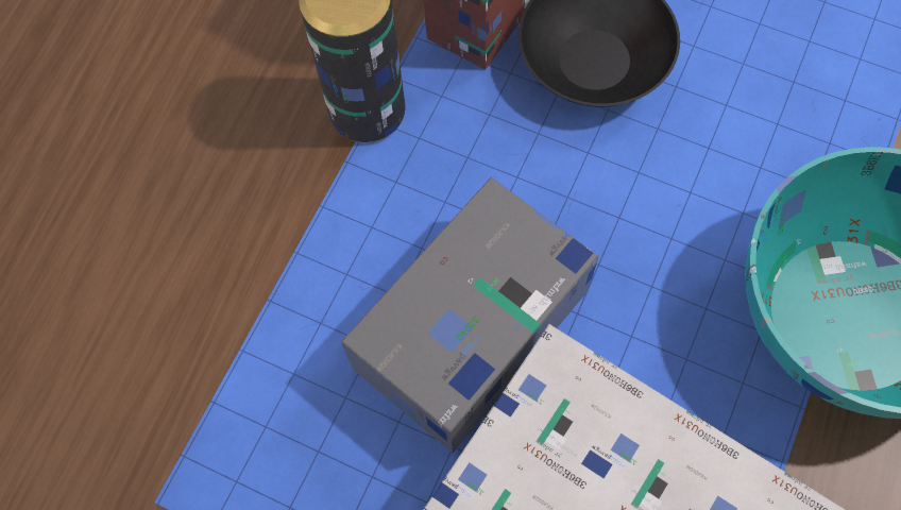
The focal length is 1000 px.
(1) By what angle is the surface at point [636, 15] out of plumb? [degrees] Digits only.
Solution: 48
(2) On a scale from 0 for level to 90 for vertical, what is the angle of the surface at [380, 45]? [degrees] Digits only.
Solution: 90
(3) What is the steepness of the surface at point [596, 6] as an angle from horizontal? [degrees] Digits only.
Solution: 40
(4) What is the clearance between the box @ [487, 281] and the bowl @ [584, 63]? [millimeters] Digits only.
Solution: 87
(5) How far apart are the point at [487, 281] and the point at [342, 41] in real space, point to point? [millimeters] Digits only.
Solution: 160
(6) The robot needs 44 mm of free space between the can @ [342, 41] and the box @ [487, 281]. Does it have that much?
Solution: Yes.
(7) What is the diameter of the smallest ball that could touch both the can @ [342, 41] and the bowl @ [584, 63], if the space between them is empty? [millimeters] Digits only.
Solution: 82
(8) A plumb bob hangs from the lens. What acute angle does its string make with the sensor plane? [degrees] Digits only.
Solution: 68
